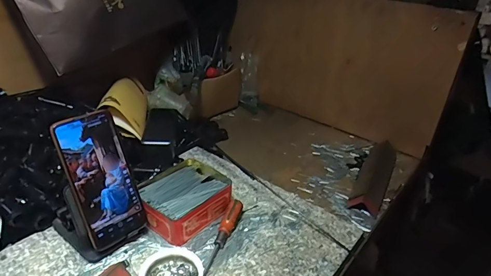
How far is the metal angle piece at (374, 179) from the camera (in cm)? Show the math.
Edges: (386, 140), (360, 210)
Actual span across the view ≈ 14.2 cm
Span in the image = √((386 − 360)² + (210 − 140)²) = 75 px
Focal length ≈ 360 px
Distance = focal length × actual span ÷ span in the image = 360 × 14.2 ÷ 75 = 68.2 cm
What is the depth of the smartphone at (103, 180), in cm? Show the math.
Edges: (77, 115), (122, 239)
Actual span across the view ≈ 16.8 cm
Span in the image = √((122 − 77)² + (239 − 115)²) = 132 px
Distance = focal length × actual span ÷ span in the image = 360 × 16.8 ÷ 132 = 45.8 cm
